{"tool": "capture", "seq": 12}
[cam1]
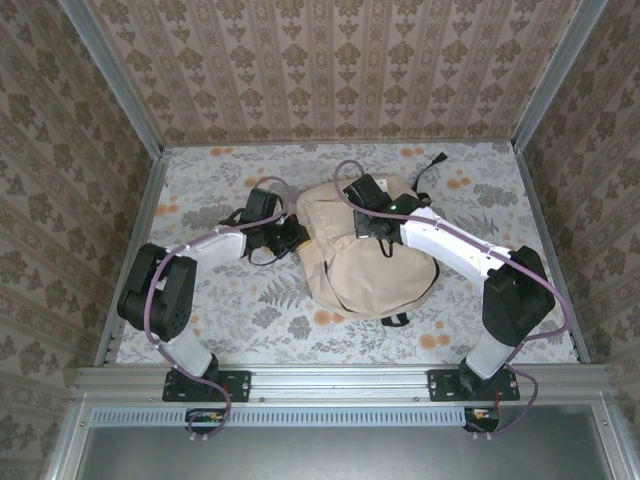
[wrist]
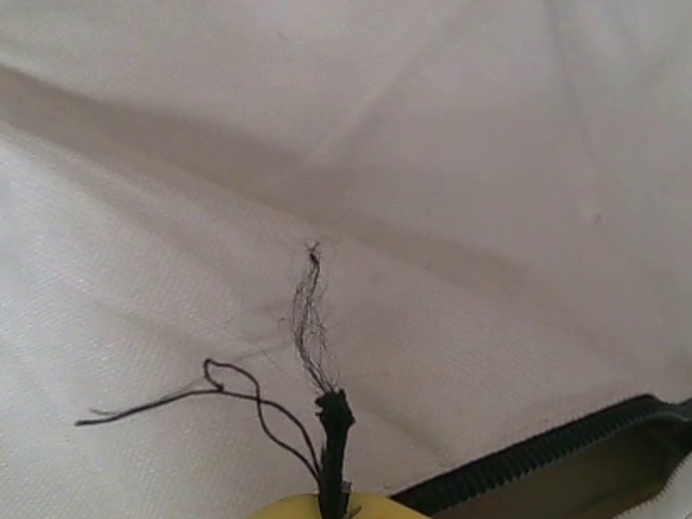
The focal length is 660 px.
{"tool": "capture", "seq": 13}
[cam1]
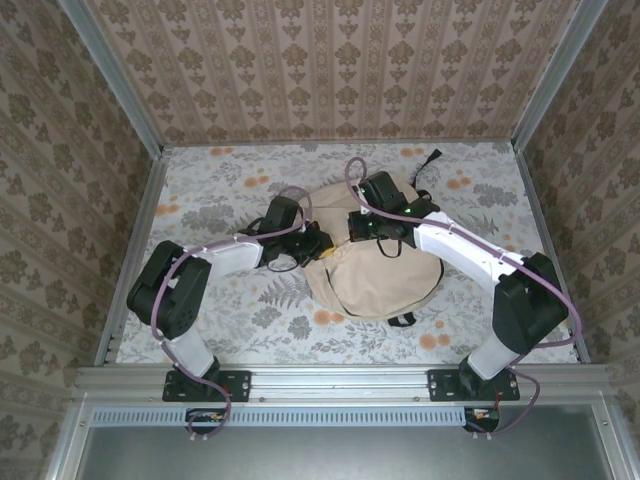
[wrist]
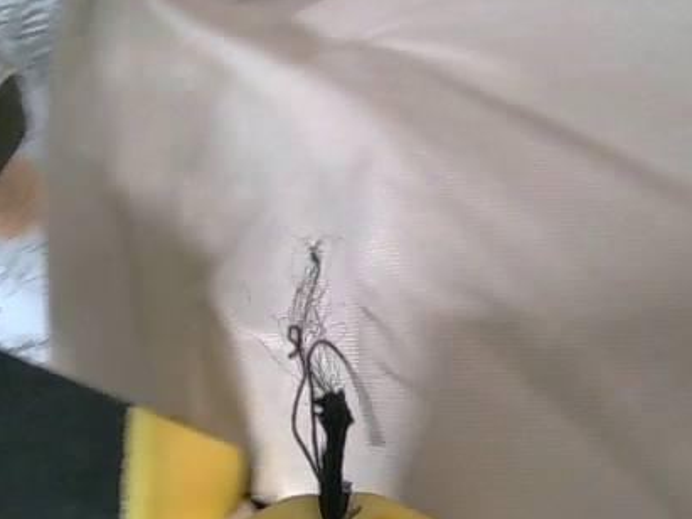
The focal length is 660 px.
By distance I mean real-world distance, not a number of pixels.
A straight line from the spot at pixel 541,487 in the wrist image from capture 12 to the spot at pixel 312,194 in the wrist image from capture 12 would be 11.3 centimetres long.
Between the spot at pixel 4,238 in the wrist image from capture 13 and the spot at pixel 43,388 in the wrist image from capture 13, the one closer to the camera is the spot at pixel 43,388 in the wrist image from capture 13.
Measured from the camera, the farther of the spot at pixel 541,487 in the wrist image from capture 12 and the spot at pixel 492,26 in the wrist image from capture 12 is the spot at pixel 492,26 in the wrist image from capture 12.
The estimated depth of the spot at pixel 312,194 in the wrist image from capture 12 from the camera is 21.9 centimetres.
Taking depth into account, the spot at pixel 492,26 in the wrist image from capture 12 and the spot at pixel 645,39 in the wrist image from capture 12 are 6.0 centimetres apart.
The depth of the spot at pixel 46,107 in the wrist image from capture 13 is 29.6 centimetres.
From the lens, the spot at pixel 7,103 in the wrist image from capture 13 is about 15.4 centimetres away.
